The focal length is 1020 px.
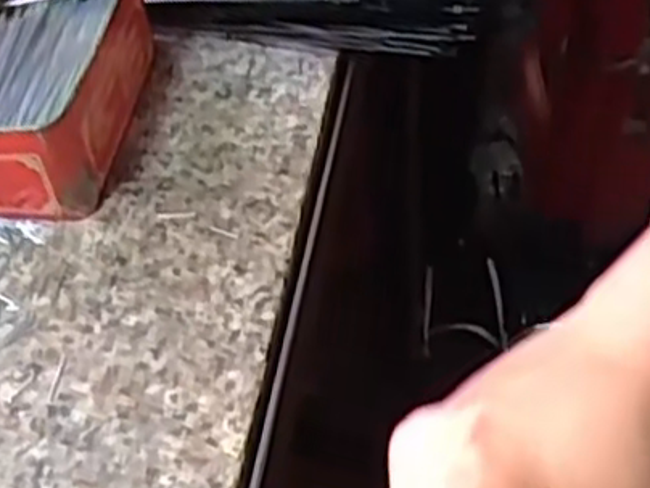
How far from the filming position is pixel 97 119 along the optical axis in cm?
41.4

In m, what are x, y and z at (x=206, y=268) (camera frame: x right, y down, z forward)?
(-0.044, 0.009, 0.386)

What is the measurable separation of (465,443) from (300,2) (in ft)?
0.912

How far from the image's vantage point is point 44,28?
1.508ft

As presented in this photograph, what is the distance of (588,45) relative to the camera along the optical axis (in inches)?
54.03

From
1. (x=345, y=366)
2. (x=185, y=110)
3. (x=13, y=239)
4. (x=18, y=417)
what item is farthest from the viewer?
(x=345, y=366)

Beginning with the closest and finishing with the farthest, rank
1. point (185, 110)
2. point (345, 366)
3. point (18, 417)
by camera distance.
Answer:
point (18, 417) < point (185, 110) < point (345, 366)

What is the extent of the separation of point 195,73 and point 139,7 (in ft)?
0.121

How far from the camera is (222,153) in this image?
426 millimetres

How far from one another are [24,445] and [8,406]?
0.059 ft

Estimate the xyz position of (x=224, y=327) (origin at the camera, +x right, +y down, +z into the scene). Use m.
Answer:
(-0.036, 0.030, 0.367)

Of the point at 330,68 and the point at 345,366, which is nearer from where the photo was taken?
the point at 330,68

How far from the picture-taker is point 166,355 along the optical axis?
1.185 feet

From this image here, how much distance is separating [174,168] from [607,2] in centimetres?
99.1

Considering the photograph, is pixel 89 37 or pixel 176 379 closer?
pixel 176 379

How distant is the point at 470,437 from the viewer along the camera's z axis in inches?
8.27

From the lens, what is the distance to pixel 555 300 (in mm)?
1103

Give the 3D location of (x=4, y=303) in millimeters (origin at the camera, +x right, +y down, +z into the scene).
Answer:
(-118, 22, 383)

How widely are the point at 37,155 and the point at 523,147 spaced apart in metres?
1.148

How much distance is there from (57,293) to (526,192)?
1.221m

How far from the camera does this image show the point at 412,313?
40.61 inches

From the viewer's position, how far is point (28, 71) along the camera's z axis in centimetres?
44.5

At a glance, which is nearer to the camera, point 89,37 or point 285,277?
point 285,277
